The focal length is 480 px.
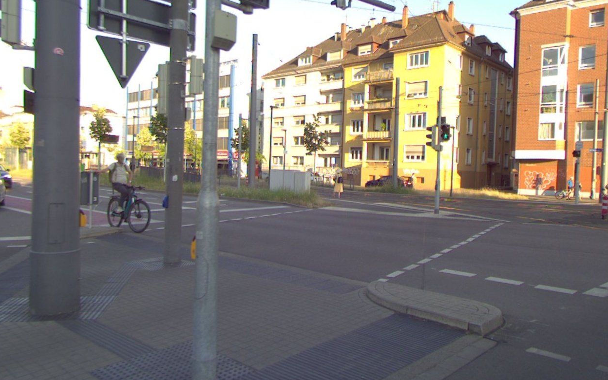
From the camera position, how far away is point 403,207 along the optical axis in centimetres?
1899

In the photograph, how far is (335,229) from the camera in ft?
40.3

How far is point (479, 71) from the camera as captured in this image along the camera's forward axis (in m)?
55.6

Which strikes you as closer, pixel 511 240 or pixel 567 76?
pixel 511 240

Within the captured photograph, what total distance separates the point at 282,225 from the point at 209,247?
12.6ft

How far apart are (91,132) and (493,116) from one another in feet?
148

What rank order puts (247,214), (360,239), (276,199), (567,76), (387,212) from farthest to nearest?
(567,76) → (276,199) → (387,212) → (247,214) → (360,239)

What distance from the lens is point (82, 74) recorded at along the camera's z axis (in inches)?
202

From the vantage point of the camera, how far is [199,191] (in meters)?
24.4

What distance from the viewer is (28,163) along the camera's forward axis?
175 feet

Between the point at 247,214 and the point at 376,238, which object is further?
the point at 247,214

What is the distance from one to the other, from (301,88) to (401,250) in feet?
196

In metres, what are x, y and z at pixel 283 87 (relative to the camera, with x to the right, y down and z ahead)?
(-2.96, -14.20, 69.59)

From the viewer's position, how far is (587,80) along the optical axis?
42952 millimetres

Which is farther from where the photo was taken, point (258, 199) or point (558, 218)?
point (258, 199)

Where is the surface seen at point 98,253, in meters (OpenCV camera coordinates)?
(-3.57, 1.06, 8.33)

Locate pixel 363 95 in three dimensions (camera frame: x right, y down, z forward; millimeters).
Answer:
(7983, -12146, 64685)

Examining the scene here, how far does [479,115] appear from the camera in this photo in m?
53.8

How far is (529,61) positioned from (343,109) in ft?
77.2

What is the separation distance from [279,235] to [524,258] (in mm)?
5007

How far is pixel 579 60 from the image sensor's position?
43.1m

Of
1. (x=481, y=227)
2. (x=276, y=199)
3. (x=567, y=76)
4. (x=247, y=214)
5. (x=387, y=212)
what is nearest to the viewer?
(x=481, y=227)

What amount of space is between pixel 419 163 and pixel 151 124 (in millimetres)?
30739
